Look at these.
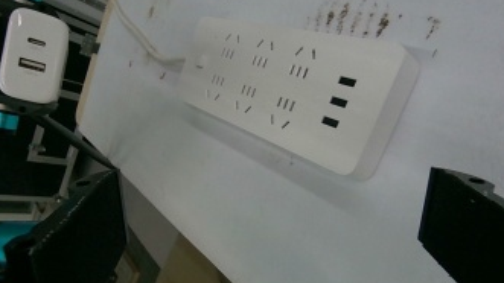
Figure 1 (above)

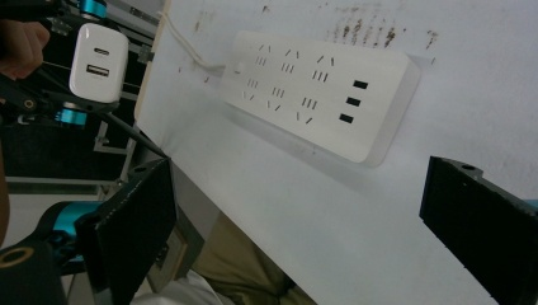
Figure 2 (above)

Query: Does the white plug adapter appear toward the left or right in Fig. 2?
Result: left
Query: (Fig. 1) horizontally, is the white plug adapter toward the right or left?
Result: left
